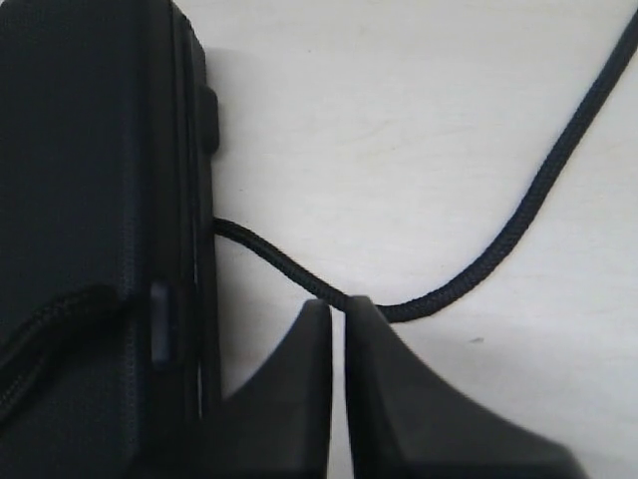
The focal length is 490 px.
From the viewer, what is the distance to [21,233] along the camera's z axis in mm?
169

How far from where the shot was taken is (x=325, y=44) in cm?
22.8

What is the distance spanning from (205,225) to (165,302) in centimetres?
4.6

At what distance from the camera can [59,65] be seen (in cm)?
18.2

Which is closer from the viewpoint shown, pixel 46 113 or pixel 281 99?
pixel 46 113

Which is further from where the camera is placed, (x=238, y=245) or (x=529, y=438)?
(x=238, y=245)

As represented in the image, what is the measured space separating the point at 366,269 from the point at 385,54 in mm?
97

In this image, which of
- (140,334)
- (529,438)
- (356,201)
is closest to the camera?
(529,438)

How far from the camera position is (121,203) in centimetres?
16.5

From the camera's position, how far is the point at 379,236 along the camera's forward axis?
199mm

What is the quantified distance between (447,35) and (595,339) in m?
0.134

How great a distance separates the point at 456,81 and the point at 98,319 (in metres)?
0.163

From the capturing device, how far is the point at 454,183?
197 millimetres

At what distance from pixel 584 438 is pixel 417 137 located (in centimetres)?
12.4

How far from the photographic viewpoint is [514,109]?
0.652 ft

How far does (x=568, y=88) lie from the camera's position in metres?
0.196

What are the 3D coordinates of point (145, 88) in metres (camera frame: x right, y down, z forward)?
(-0.063, -0.048, 0.179)

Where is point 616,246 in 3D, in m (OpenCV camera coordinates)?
(0.107, 0.010, 0.178)

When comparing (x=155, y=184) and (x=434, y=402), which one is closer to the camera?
(x=434, y=402)

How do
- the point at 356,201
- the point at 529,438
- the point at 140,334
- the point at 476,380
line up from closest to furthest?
1. the point at 529,438
2. the point at 140,334
3. the point at 476,380
4. the point at 356,201

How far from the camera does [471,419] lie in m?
0.067

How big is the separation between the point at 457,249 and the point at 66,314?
136 millimetres

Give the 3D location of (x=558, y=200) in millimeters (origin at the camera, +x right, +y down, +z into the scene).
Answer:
(91, -7, 186)
